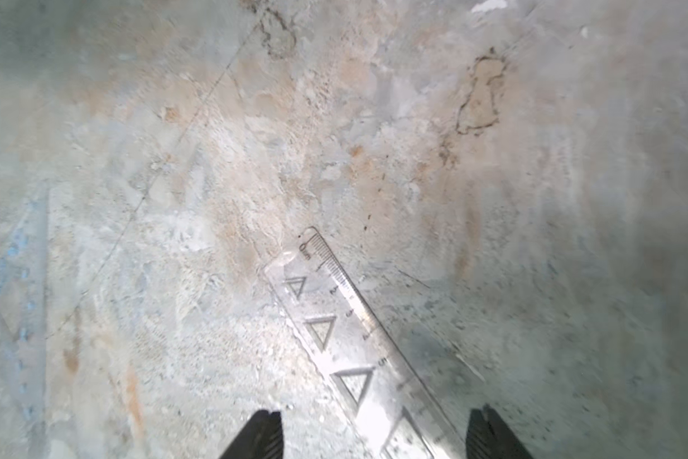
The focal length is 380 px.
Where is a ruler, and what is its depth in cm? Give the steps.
Position in the image: (397, 416)
Endpoints: (351, 419), (416, 374)
Apparent size = √((416 − 351)² + (419 − 374)²) = 79 px
Actual size ≈ 3.0 cm
Depth = focal length × actual size ÷ apparent size = 380 × 3.0 ÷ 79 = 14.4 cm
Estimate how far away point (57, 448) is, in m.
0.181
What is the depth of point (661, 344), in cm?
11.3
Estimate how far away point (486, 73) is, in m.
0.129
